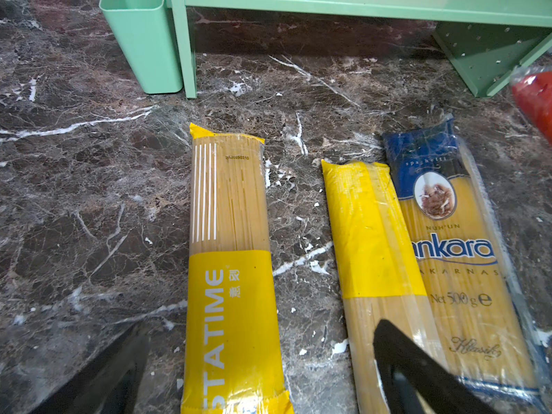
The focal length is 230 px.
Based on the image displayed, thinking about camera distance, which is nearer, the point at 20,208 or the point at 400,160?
the point at 20,208

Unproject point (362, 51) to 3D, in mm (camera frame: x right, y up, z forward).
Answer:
(158, 268, 434)

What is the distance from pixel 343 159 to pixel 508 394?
0.25 m

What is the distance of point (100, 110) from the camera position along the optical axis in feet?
0.93

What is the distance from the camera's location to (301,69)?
15.17 inches

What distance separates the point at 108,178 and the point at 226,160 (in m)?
0.14

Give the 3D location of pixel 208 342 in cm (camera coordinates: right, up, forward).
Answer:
(-5.4, -9.9, 18.2)

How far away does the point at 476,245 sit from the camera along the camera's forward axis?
24.2 centimetres

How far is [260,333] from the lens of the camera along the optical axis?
19.5 cm

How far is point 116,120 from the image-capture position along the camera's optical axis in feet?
0.92

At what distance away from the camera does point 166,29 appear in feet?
0.77

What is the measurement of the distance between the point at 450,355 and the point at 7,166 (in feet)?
1.54

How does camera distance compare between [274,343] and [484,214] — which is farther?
[484,214]

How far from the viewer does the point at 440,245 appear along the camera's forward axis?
0.25 meters

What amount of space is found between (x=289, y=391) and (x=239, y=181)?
0.19m

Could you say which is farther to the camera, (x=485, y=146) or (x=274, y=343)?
(x=485, y=146)

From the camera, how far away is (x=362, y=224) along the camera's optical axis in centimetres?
25.4
